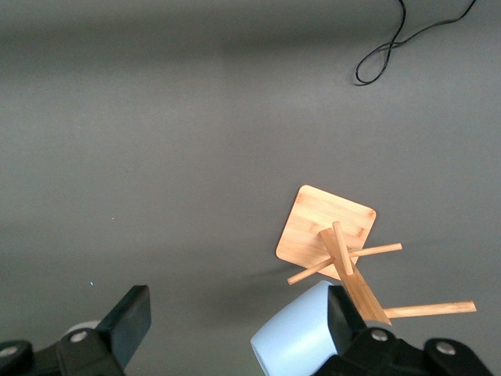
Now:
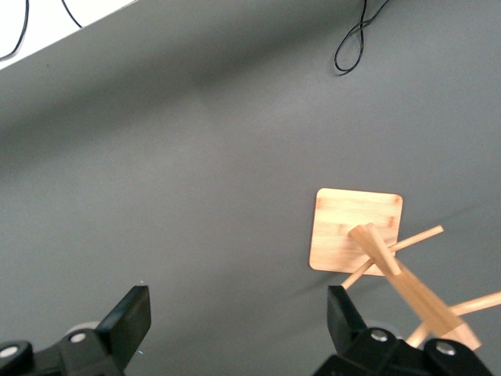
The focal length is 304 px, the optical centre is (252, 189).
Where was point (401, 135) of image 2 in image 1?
[393, 158]
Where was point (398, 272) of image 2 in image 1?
[351, 273]
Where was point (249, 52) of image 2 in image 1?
[281, 36]
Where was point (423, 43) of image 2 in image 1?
[440, 81]
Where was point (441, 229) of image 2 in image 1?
[400, 247]
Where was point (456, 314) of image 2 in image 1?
[388, 316]
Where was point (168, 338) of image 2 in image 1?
[122, 278]
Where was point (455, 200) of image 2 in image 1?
[421, 232]
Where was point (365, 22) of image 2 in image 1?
[395, 43]
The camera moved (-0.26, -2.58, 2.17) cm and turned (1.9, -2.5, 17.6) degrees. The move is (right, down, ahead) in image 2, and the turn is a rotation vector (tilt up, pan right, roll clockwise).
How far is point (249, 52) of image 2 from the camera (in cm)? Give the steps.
Same point in image 1: (281, 36)
Lens distortion: small
Without the rotation = (281, 36) rotated by (-1.9, 2.5, -17.6) degrees = (248, 44)
Disparity in y = 44 - 52 = -8 px, too small to triangulate
Depth ≈ 56.2 cm
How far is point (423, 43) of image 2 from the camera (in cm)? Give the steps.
Same point in image 1: (440, 81)
Lens distortion: small
Without the rotation = (440, 81) rotated by (-1.9, 2.5, -17.6) degrees = (415, 35)
Disparity in x = 415 - 423 = -8 px, too small to triangulate
Depth ≈ 53.9 cm
